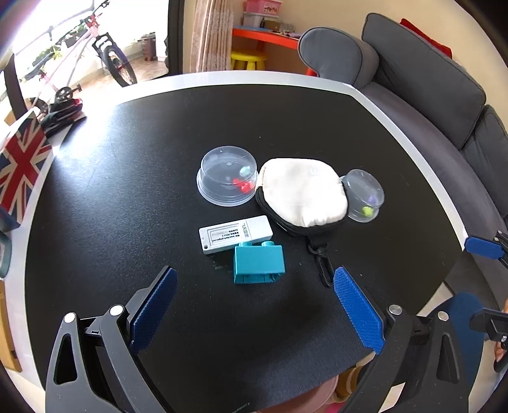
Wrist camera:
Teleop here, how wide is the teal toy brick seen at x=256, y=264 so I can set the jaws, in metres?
0.032

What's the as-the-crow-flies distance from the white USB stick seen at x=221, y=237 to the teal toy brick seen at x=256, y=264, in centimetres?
4.1

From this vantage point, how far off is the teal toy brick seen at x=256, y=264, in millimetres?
119

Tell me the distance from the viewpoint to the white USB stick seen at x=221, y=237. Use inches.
5.8

